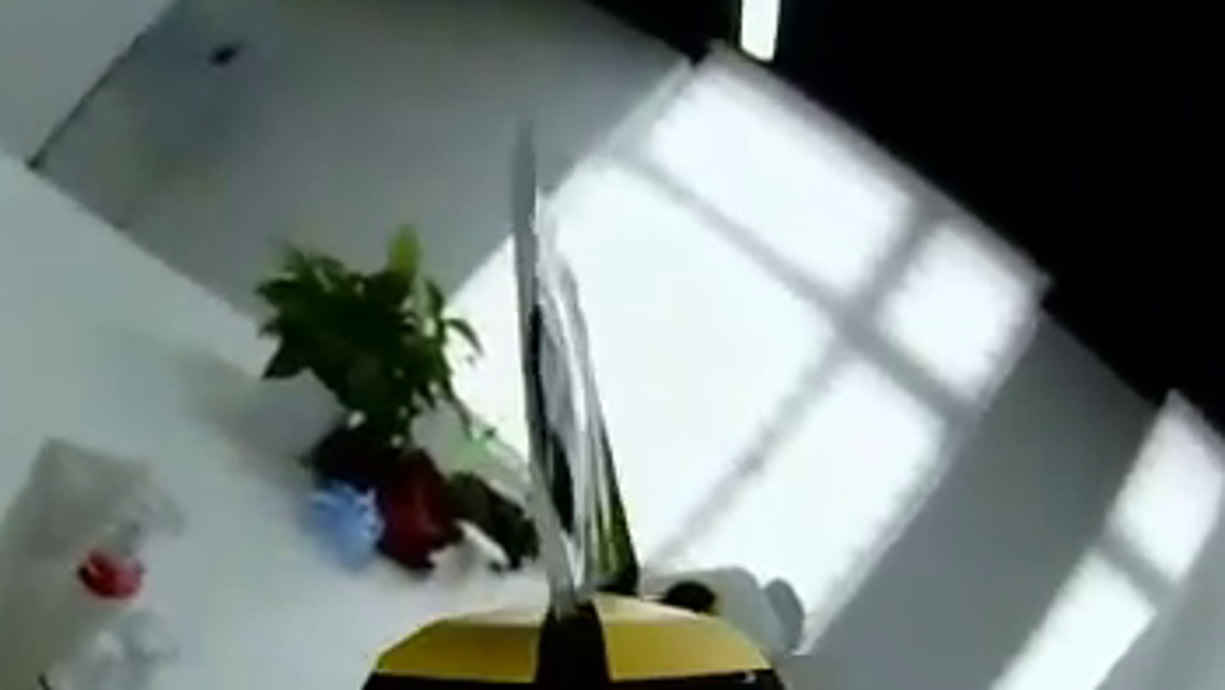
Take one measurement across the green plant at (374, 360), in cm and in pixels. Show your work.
Physical size ~ 32.5 cm
Endpoints: (307, 251), (413, 424)
Apparent size = sqrt((413 - 307)**2 + (424 - 251)**2) = 203 px
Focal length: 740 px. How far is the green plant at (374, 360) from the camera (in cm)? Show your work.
Distance = focal length * physical size / apparent size = 740 * 32.5 / 203 = 118.5 cm
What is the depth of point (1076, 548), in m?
1.984
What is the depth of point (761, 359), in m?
2.394
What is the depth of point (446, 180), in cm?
274.3
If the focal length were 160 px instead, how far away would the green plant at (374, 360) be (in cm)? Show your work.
Distance = focal length * physical size / apparent size = 160 * 32.5 / 203 = 25.6 cm
